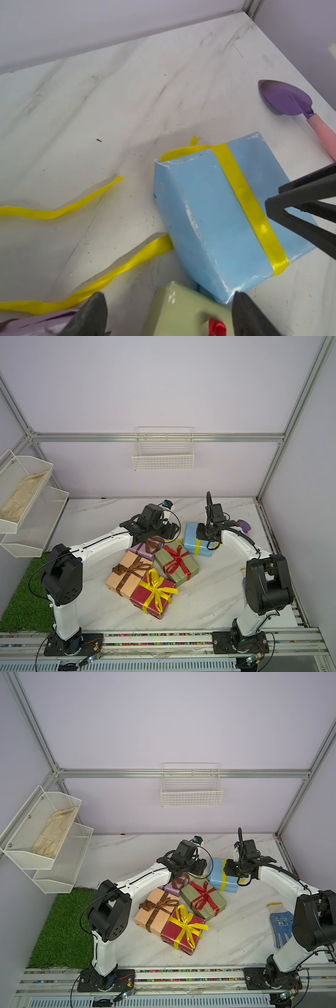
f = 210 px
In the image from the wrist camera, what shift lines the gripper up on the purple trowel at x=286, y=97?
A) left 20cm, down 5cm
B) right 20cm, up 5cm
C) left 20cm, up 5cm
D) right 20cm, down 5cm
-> B
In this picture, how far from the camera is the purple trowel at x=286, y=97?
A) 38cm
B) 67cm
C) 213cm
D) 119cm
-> A
